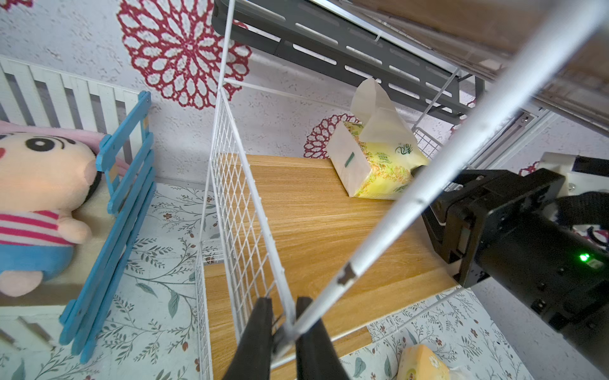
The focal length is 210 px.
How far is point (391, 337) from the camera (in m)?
0.422
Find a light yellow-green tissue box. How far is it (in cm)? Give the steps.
Pixel: (373, 167)
Opposite edges: (361, 197), (381, 142)
Span in pixels = sqrt((381 - 361)**2 + (197 - 142)**2) = 59 px
True span ~ 6.5 cm
Depth = focal length * true span / span in pixels = 210 * 6.5 / 59 = 23.1 cm
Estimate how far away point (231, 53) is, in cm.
38.0
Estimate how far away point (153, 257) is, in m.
0.374
